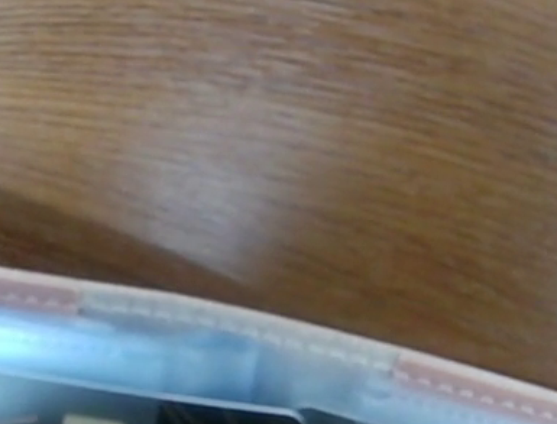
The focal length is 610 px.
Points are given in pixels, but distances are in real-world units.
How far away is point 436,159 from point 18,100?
0.06 m

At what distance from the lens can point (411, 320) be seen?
0.08 m

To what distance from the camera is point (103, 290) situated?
0.07 meters

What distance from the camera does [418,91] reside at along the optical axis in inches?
2.76

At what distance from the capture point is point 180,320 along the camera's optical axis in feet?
0.24

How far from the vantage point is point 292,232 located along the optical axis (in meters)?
0.08

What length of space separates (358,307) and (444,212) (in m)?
0.02

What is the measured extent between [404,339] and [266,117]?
0.108 ft

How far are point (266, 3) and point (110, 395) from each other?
0.05 m

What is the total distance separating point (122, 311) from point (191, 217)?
0.050 ft

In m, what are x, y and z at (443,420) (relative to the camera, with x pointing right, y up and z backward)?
(0.022, -0.026, -0.073)

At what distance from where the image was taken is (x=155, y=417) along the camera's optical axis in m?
0.07

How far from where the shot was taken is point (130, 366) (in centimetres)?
7.4

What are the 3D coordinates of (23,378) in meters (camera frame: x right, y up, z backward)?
(-0.033, -0.021, -0.072)

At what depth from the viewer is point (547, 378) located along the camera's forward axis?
0.242 feet

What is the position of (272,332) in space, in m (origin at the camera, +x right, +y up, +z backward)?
(-0.001, -0.015, -0.075)

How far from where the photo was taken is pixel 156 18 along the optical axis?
75 millimetres

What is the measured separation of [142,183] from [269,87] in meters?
0.02
